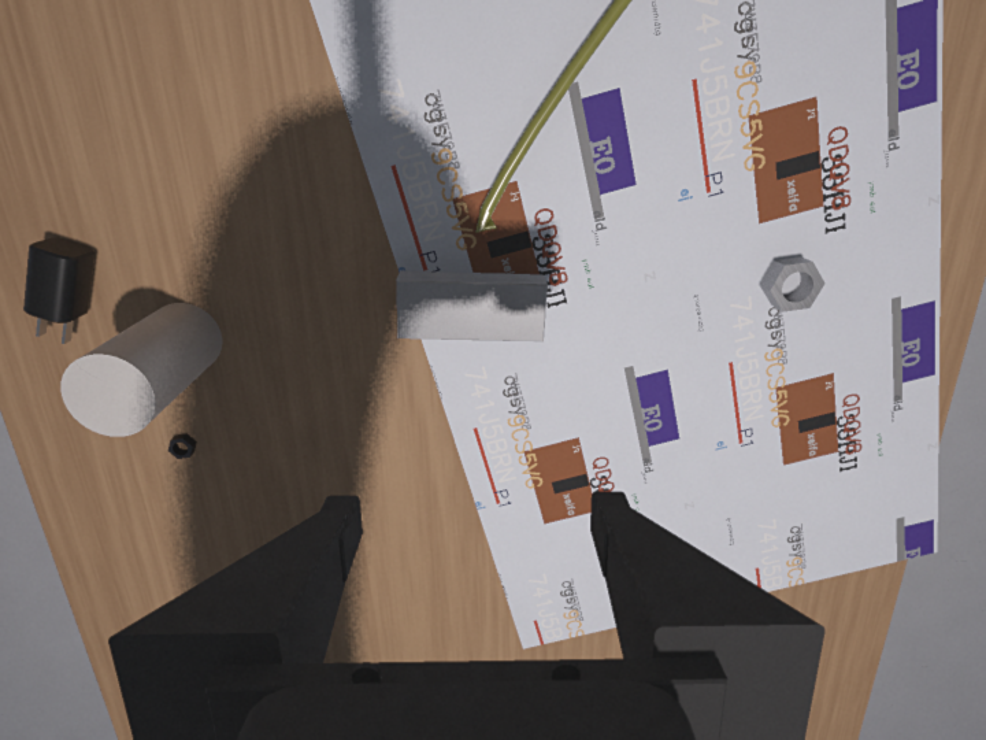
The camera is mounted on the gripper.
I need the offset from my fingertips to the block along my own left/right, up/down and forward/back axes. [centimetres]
Left 0.5 centimetres, up 2.5 centimetres and forward 15.8 centimetres
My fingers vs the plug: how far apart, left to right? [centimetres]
Left 20.9 centimetres
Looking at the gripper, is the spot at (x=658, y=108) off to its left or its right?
Right
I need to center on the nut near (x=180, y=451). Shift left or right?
Left
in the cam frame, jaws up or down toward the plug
Up
